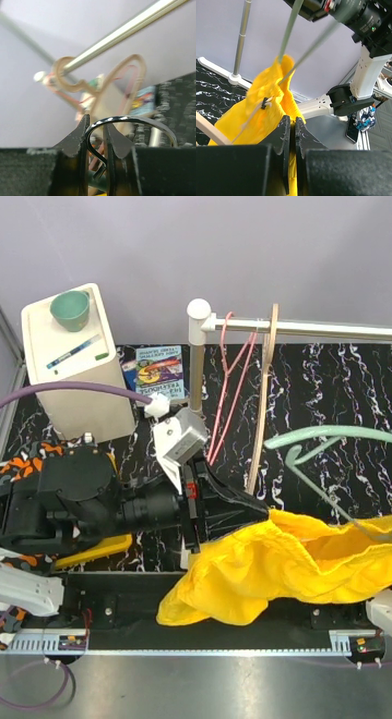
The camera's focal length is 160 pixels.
Q1. Which is farther from the spot the photo was taken from, the point at (199, 144) or the point at (244, 48)?
A1. The point at (244, 48).

Q2. Which is farther from the spot the photo was taken from, the point at (355, 97) or the point at (256, 17)?
A2. The point at (256, 17).

Q3. Which is farther from the spot the photo was taken from, the point at (333, 16) or the point at (310, 101)?
A3. The point at (310, 101).

